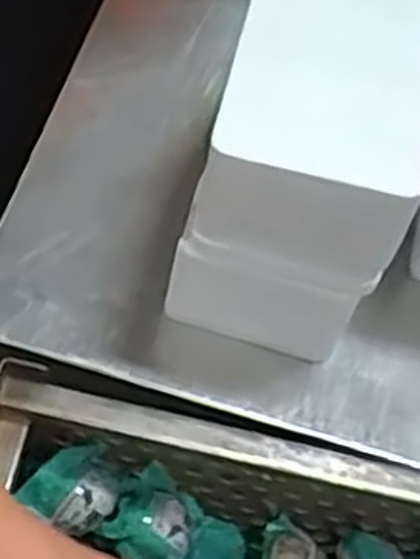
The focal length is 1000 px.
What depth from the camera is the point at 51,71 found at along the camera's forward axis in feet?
4.227

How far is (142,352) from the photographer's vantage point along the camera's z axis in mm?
689

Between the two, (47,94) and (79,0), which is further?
(47,94)

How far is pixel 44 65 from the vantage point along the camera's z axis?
1289 mm

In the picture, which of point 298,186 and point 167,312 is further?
point 167,312

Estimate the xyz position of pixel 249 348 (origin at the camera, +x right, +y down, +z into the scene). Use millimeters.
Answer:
(27, 48, 699)

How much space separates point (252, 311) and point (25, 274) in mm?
161

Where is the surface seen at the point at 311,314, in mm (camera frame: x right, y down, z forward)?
(65, 23, 664)

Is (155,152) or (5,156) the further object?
(5,156)

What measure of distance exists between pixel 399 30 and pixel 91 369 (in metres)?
0.348

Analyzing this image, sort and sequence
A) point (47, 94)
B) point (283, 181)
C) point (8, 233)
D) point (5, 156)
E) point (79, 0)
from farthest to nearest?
1. point (5, 156)
2. point (47, 94)
3. point (79, 0)
4. point (8, 233)
5. point (283, 181)

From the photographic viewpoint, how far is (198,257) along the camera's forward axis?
25.60 inches

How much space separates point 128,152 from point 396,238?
27.0 centimetres

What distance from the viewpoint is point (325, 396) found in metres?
0.687

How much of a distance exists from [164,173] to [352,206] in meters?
0.246

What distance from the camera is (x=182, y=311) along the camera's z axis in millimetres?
693

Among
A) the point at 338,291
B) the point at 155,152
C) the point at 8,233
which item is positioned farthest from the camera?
the point at 155,152

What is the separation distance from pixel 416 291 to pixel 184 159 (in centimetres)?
20.5

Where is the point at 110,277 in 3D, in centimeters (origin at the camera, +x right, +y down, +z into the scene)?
(-7.2, -0.2, 72.0)

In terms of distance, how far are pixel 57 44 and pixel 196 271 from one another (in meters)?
0.668

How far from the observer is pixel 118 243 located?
737mm

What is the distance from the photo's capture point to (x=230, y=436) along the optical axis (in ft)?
1.904

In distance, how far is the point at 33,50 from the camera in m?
1.273
